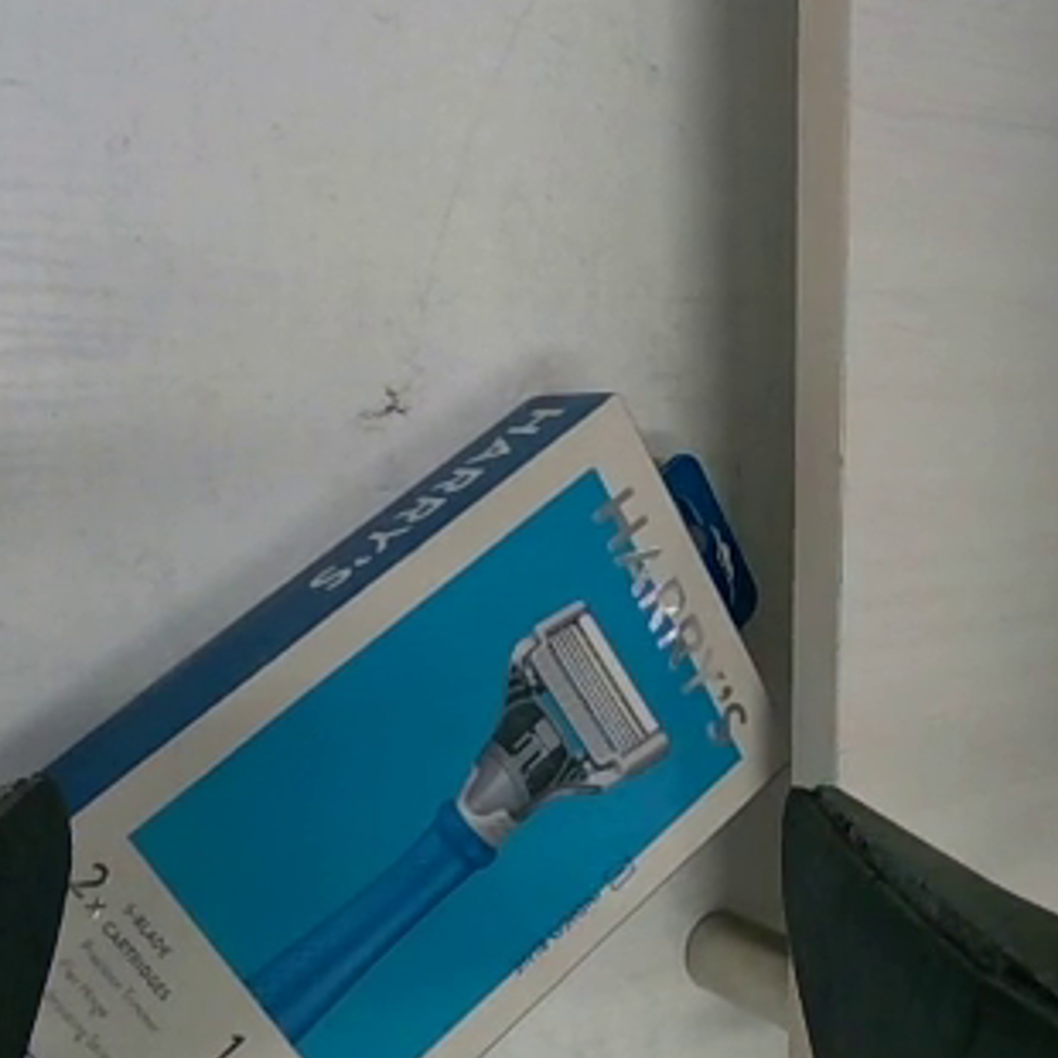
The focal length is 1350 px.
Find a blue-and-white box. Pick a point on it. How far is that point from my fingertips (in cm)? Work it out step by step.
Where the fingertips would meet: pixel (428, 808), depth ≈ 14.9 cm
Blue-and-white box: pixel (363, 827), depth ≈ 29.2 cm
Ahead = object depth − fingertip depth = 29.2 − 14.9 = 14.3 cm
Right of the fingertips ≈ -1.9 cm
Down from the fingertips ≈ 2.1 cm
Straight-line distance = √(ahead² + right² + down²) = √(14.3² + (-1.9)² + 2.1²) = 14.6 cm
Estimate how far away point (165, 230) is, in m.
0.286
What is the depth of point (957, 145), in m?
0.311
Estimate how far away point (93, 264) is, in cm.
27.9
